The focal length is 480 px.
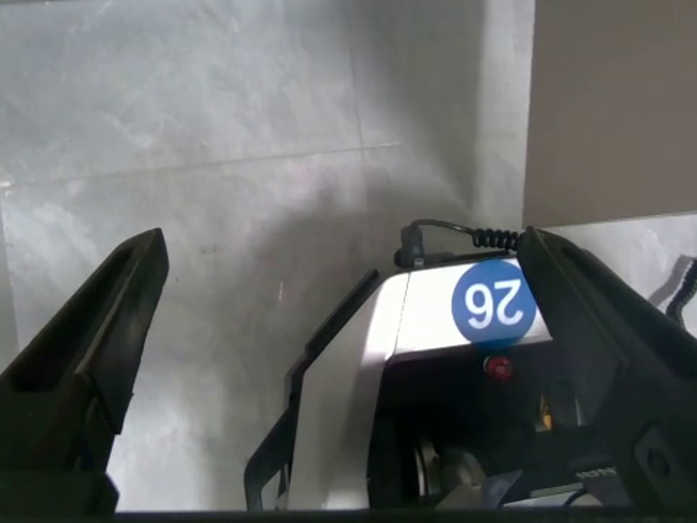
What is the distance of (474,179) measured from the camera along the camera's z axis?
2.615 feet

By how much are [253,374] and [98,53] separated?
555 mm

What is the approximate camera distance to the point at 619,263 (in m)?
0.822

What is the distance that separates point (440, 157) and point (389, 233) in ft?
0.494

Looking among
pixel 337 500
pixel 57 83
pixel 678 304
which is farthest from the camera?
pixel 678 304

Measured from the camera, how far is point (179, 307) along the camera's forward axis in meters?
0.721

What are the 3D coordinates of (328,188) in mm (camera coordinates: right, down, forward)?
(-35, -117, 759)

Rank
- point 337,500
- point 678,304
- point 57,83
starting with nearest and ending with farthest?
1. point 337,500
2. point 57,83
3. point 678,304

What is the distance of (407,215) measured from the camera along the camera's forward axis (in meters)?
0.775

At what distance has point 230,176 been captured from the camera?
29.00 inches

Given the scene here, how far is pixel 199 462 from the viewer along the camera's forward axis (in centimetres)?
71.9

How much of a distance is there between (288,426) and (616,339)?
0.469m

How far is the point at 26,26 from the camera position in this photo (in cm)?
69.1

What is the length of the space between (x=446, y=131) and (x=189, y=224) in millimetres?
440

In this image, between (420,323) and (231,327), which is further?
(231,327)

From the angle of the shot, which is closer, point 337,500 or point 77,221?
point 337,500

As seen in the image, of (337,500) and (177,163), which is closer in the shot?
(337,500)

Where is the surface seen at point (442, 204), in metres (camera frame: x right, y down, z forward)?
(0.148, -0.093, 0.787)

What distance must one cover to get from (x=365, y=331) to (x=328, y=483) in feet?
0.562

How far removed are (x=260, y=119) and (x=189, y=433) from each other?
505 mm

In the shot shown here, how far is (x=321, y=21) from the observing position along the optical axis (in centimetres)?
76.3

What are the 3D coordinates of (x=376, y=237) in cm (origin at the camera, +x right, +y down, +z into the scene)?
(4.1, -3.8, 76.8)

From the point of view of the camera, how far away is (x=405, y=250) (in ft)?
1.808
